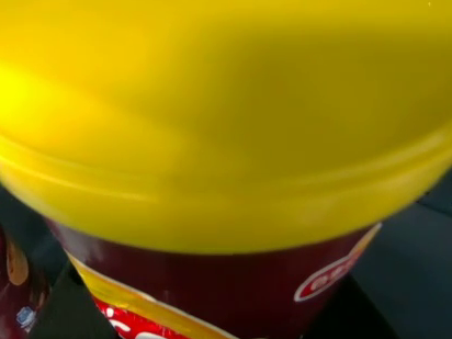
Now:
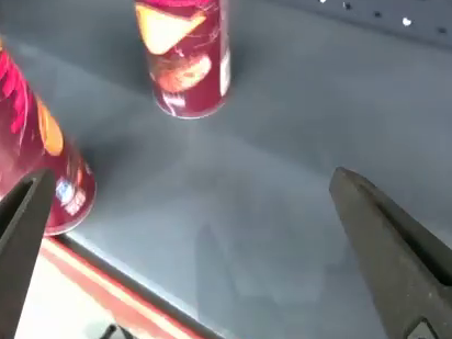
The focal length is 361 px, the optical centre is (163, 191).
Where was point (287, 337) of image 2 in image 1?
out of view
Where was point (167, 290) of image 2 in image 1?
out of view
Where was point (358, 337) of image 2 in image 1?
out of view
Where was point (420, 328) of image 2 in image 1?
on the gripper
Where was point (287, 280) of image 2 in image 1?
out of view
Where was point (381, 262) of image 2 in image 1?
on the gripper
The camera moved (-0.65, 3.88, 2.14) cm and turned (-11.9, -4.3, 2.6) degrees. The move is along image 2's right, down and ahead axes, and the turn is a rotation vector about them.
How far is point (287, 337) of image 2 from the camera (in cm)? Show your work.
In image 1: out of view, so can't triangulate
Depth ≈ 19.9 cm
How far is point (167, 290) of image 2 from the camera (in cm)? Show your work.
In image 1: out of view, so can't triangulate
Depth ≈ 22.2 cm
